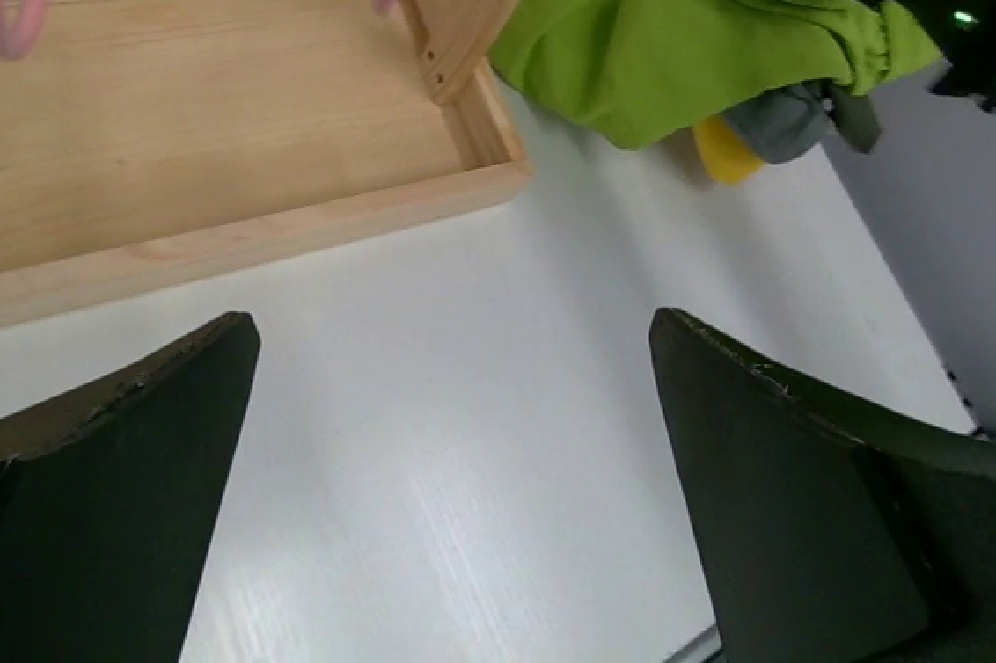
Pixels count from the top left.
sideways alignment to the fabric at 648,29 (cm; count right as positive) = 14.8
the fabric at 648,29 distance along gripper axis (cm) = 37.3
